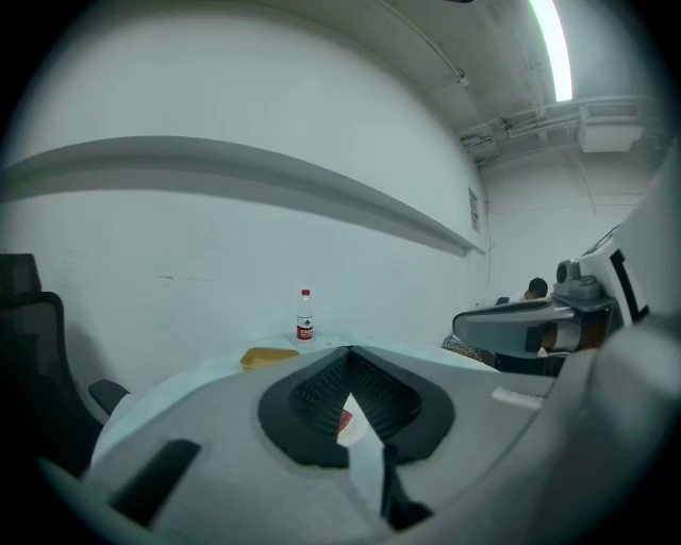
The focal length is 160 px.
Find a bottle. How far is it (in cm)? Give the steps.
Location: (303, 328)
Edges: (305, 290), (305, 340)
Size in the image = 340 - 290 = 50 px
Physical size ≈ 20.0 cm
Distance from the camera = focal length * physical size / size in the image = 160 * 20.0 / 50 = 64.0 cm
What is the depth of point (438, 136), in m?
1.296
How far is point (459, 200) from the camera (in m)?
1.459
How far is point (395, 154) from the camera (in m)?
0.894
